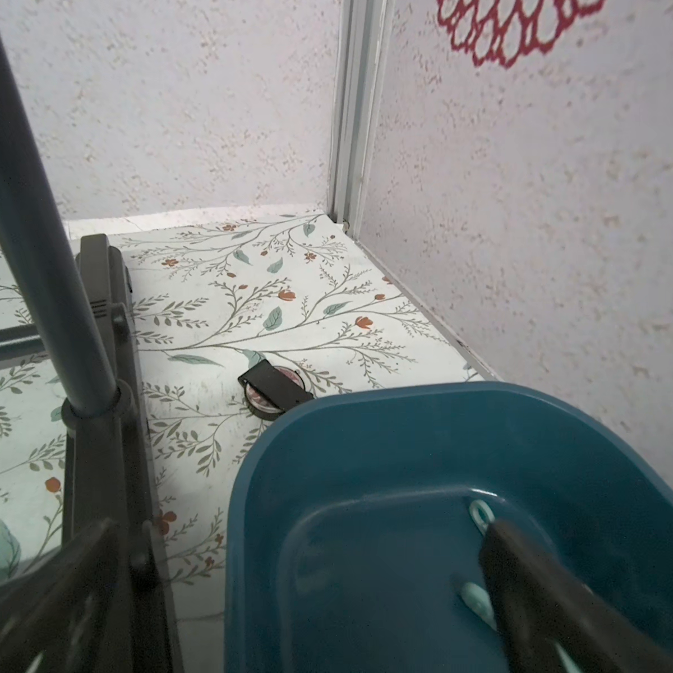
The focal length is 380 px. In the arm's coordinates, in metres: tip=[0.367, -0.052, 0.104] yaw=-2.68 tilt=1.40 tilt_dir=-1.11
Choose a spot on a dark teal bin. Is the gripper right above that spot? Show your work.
Dark teal bin: pixel (351, 419)
Spot straight below the gripper: (301, 660)
Offset right in the image: about 0.021 m
Offset up in the image: about 0.069 m
Image right, in the arm's axes = (cos(yaw), sin(yaw)) = (cos(-2.68), sin(-2.68)) = (-0.895, -0.445)
Image up, in the arm's axes = (-sin(yaw), cos(yaw)) = (0.445, -0.895)
Move = offset right * image right + offset up * image up = 0.021 * (-0.895, -0.445) + 0.069 * (0.445, -0.895) = (0.012, -0.071) m
New position = tip + move = (0.367, -0.052) + (0.012, -0.071) = (0.379, -0.123) m
Length of the move = sqrt(0.012^2 + (-0.071)^2) = 0.072 m
Lined up (within 0.02 m)? 0.072 >= 0.02, so no
